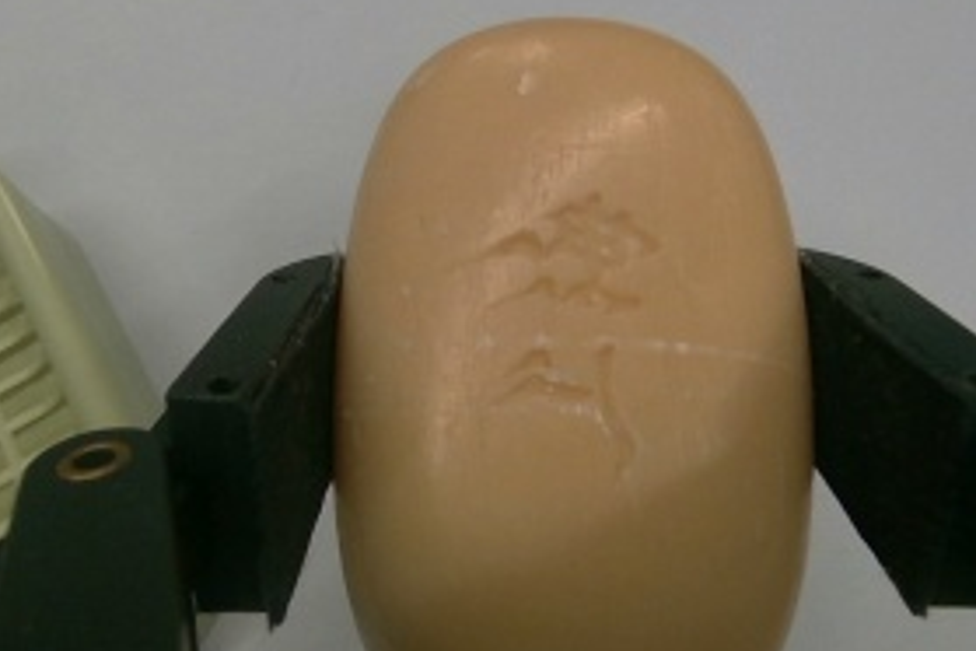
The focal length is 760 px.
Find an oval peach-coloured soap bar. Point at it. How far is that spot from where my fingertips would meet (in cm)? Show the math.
Where the fingertips would meet: pixel (558, 306), depth ~ 11.2 cm
Oval peach-coloured soap bar: pixel (575, 376), depth ~ 7.5 cm
Ahead = object depth - fingertip depth = 7.5 - 11.2 = -3.7 cm
Right of the fingertips ~ -0.2 cm
Down from the fingertips ~ 0.5 cm
Straight-line distance = sqrt(ahead**2 + right**2 + down**2) = sqrt((-3.7)**2 + (-0.2)**2 + 0.5**2) = 3.7 cm
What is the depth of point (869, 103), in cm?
21.2
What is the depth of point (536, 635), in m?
0.071
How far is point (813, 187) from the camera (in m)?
0.199
